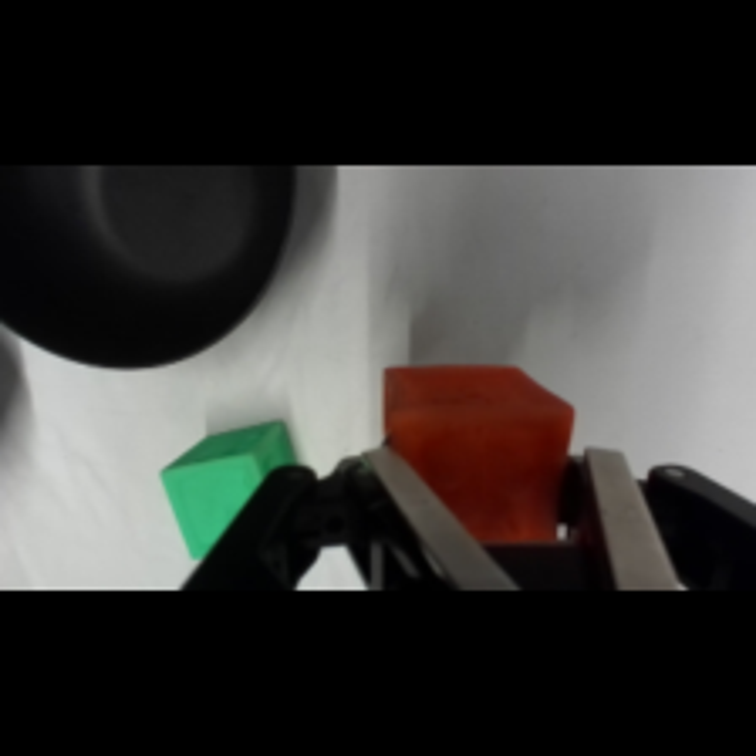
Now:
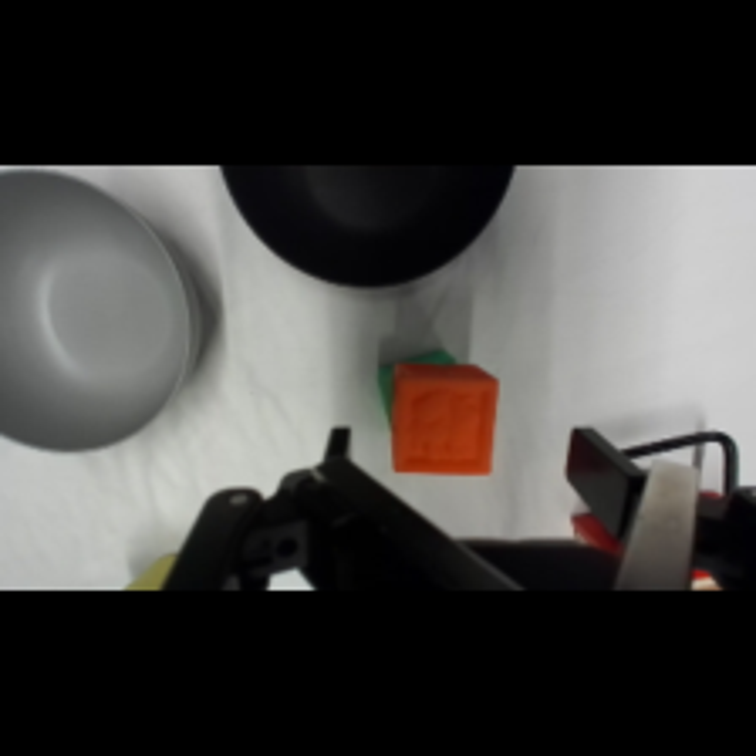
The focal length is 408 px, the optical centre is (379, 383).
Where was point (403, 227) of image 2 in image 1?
[219, 275]
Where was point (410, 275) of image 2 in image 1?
[179, 352]
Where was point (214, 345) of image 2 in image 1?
[19, 404]
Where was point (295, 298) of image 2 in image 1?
hidden
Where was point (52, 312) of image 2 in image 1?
out of view
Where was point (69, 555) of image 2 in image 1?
out of view
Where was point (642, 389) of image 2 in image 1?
hidden
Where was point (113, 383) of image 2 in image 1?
out of view
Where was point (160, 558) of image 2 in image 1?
out of view
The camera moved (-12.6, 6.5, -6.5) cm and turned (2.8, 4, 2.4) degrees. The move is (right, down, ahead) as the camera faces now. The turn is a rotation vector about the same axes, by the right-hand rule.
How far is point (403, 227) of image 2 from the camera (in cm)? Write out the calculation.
In image 1: (219, 275)
Lens distortion: small
Corrected for the turn = (219, 275) rotated by (-2.8, -4, -2.4) degrees = (183, 301)
Shift in x = 183 - 403 = -220 px
Pixels from centre = 183 - 379 = -196 px
Depth = (focal length * move right - pixels from centre * move ahead) / shift = (408 * (-12.6) - (-196) * (-6.5)) / (-220) = (-5140.8 - 1274) / (-220) = -6414.8 / (-220) = 29.2 cm
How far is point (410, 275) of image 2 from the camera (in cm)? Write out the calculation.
In image 1: (179, 352)
Lens distortion: small
Corrected for the turn = (179, 352) rotated by (-2.8, -4, -2.4) degrees = (142, 381)
Shift in x = 142 - 410 = -268 px
Pixels from centre = 142 - 379 = -237 px
Depth = (focal length * move right - pixels from centre * move ahead) / shift = (408 * (-12.6) - (-237) * (-6.5)) / (-268) = (-5140.8 - 1540.5) / (-268) = -6681.3 / (-268) = 24.9 cm
